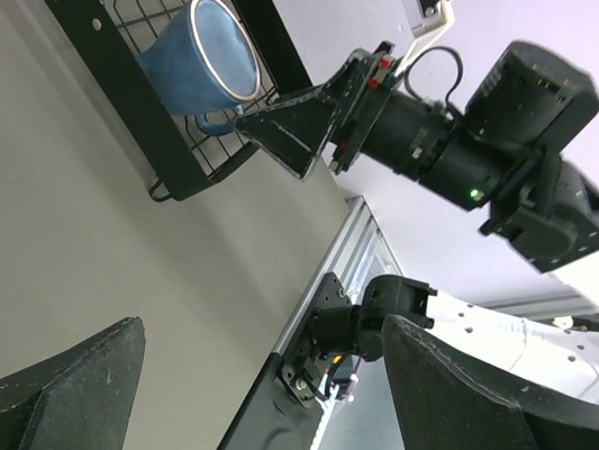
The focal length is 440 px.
Q: Dragging the blue mug to the right in the image: toward the centre or away from the centre?
A: toward the centre
Q: Would the blue mug be right of centre in a horizontally flipped copy of this image?
A: yes
